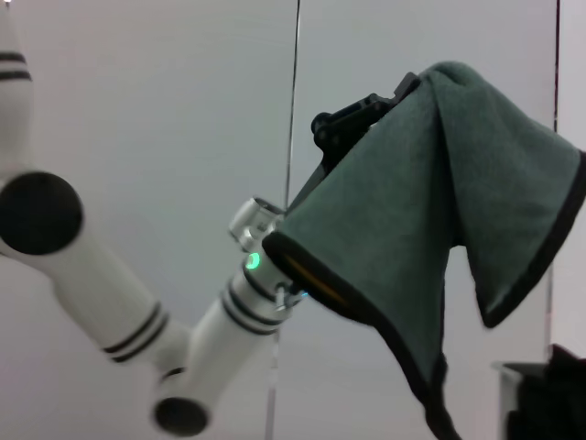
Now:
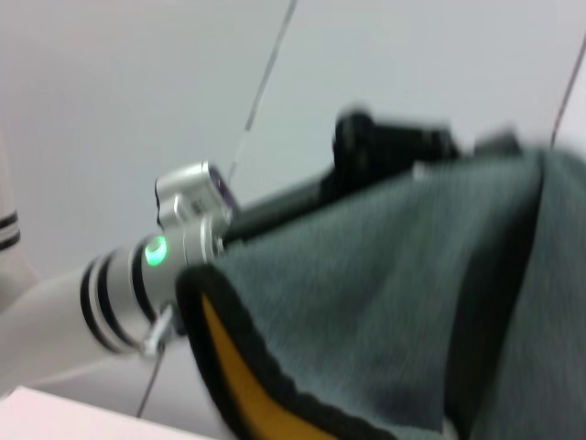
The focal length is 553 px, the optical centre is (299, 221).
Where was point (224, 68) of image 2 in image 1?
[255, 163]
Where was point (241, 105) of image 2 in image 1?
[276, 188]
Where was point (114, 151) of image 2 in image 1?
[189, 257]
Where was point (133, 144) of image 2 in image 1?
[201, 247]
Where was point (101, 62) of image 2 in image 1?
[159, 192]
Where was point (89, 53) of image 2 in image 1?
[148, 188]
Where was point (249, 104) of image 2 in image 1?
[283, 184]
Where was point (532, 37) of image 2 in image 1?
[507, 44]
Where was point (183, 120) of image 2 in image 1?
[235, 215]
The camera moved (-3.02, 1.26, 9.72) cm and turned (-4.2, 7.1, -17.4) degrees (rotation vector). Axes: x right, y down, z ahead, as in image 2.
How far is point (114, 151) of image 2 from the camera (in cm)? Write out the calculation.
Match in image 1: (189, 257)
Lens distortion: small
With the camera's turn undone = (189, 257) rotated by (4.2, -7.1, 17.4) degrees = (117, 171)
Disparity in y = 171 - 151 = 20 px
Pixels from centre = 171 - 221 = -50 px
Depth = (focal length * move down - pixels from centre * move ahead) / disparity = (553 * 1.26 - (-50) * 9.72) / 20 = (696.78 - (-486)) / 20 = 1182.78 / 20 = 59.1 cm
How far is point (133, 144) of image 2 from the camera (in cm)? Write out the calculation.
Match in image 1: (201, 247)
Lens distortion: small
With the camera's turn undone = (201, 247) rotated by (4.2, -7.1, 17.4) degrees = (132, 165)
Disparity in y = 165 - 144 = 21 px
Pixels from centre = 165 - 221 = -56 px
Depth = (focal length * move down - pixels from centre * move ahead) / disparity = (553 * 1.26 - (-56) * 9.72) / 21 = (696.78 - (-544.32)) / 21 = 1241.1 / 21 = 59.1 cm
